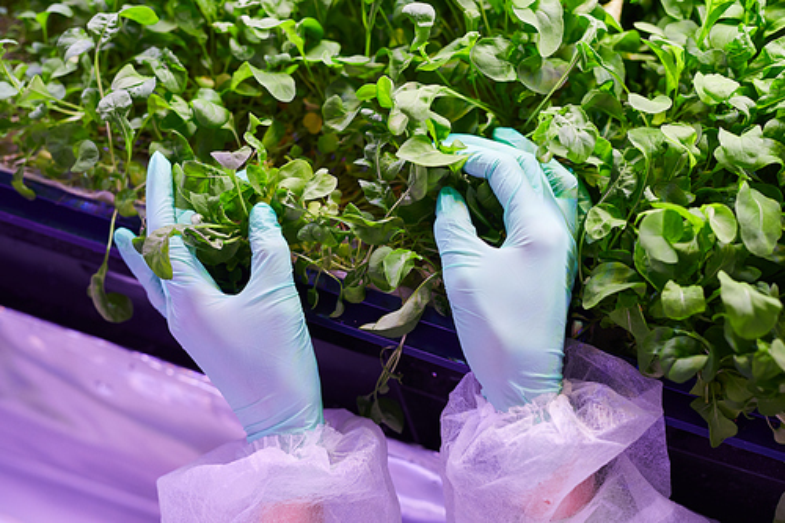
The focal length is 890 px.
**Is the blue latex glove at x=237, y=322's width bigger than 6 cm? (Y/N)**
Y

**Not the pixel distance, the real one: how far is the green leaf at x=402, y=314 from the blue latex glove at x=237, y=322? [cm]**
Roughly 10.7 cm in a straight line.

